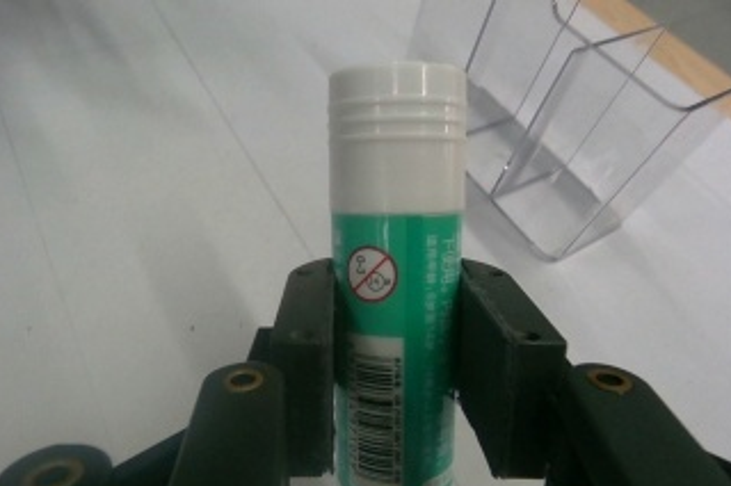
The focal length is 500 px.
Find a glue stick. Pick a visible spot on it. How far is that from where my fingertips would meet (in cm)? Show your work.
Where the fingertips would meet: at (390, 302), depth ≈ 11.2 cm
Glue stick: at (396, 108), depth ≈ 8.5 cm
Ahead = object depth - fingertip depth = 8.5 - 11.2 = -2.7 cm
Right of the fingertips ≈ -0.1 cm
Down from the fingertips ≈ -3.5 cm
Distance = sqrt(ahead^2 + right^2 + down^2) = sqrt((-2.7)^2 + (-0.1)^2 + (-3.5)^2) = 4.4 cm
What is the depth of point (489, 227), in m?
0.233
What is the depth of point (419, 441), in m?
0.095
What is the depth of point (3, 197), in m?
0.198
